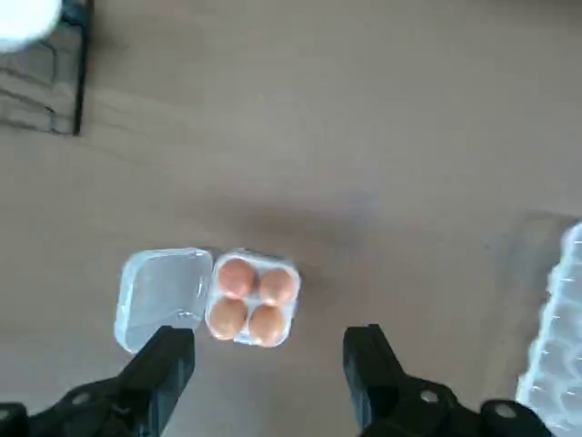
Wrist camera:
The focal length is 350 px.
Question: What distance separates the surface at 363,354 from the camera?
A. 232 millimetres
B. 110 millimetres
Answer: B

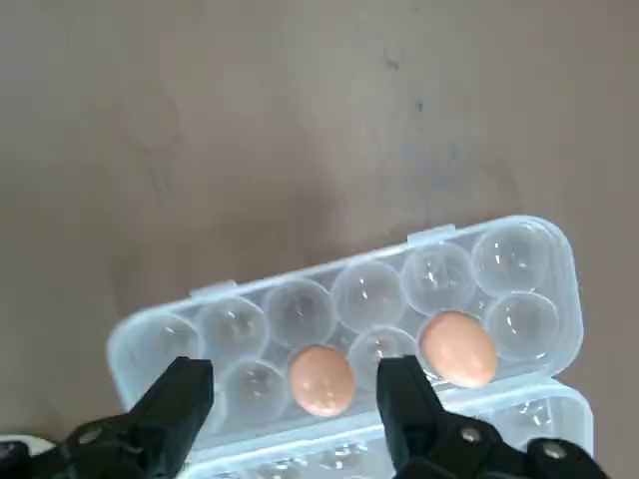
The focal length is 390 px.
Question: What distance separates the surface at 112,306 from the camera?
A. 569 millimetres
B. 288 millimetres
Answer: B

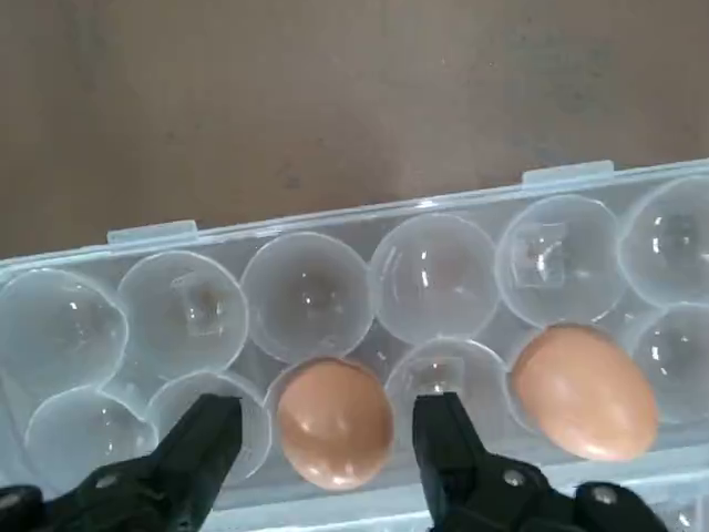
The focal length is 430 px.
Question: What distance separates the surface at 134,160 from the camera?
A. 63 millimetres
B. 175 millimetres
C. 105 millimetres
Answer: B

